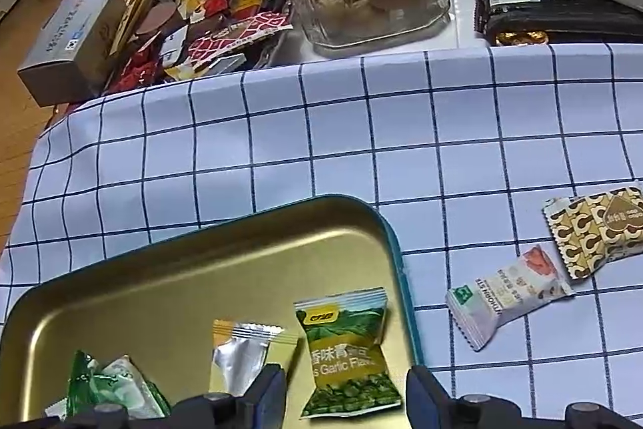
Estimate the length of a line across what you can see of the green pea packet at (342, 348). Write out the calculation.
Real span ≈ 6.4 cm
Opposite edges: (335, 295), (352, 416)
Span in the image = sqrt((352 - 335)^2 + (416 - 295)^2) = 122 px
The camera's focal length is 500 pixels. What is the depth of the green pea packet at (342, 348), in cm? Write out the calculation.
Depth = focal length * real span / span in the image = 500 * 6.4 / 122 = 26.2 cm
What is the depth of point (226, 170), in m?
0.32
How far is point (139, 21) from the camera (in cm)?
41.3
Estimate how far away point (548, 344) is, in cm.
23.5
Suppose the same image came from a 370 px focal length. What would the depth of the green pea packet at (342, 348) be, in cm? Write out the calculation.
Depth = focal length * real span / span in the image = 370 * 6.4 / 122 = 19.4 cm
